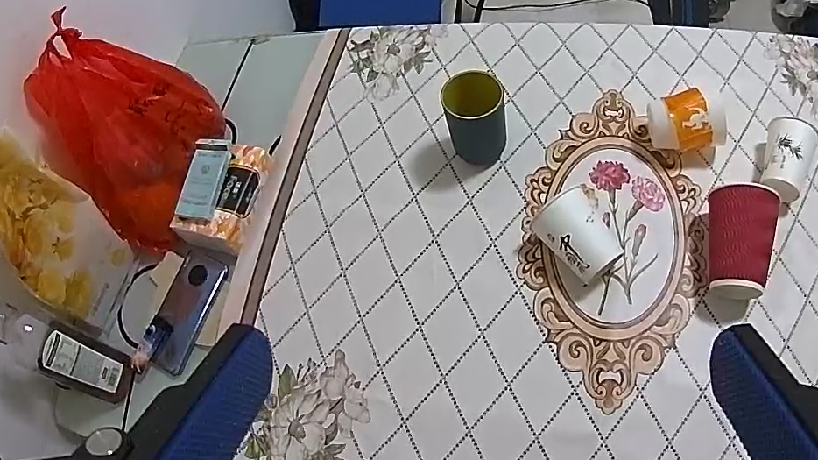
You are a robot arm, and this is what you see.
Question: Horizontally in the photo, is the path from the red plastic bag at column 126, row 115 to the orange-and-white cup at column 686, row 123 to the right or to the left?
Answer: right

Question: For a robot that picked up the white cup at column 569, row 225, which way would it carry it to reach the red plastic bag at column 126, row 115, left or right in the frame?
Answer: left

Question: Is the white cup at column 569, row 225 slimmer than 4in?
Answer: Yes

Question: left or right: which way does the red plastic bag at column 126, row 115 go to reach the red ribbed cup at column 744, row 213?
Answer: right

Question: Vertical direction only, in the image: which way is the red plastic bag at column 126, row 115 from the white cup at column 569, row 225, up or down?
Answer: up

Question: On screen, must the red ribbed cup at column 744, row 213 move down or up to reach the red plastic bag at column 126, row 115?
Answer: up

